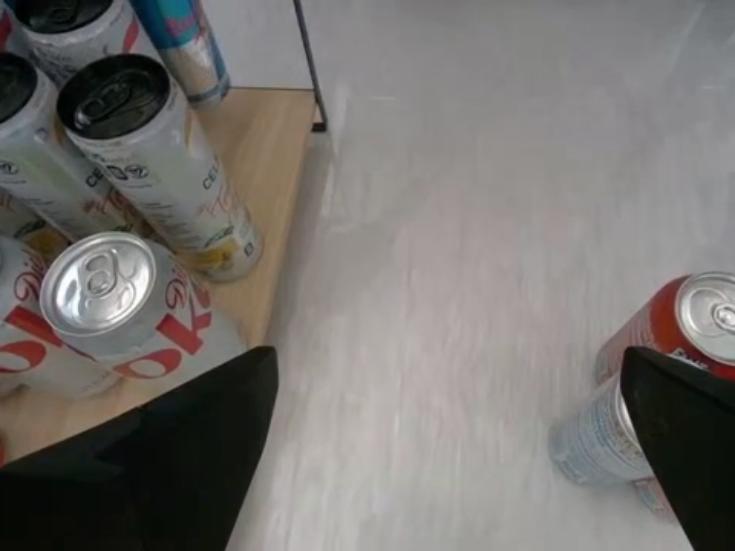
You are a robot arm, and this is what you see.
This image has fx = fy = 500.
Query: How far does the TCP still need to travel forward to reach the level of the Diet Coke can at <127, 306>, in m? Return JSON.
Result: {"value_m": 0.108}
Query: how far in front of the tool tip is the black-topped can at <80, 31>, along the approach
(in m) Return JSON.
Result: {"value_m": 0.191}
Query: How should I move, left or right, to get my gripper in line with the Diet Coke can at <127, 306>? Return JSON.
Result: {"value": "left"}
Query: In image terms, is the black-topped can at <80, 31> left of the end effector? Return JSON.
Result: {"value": true}
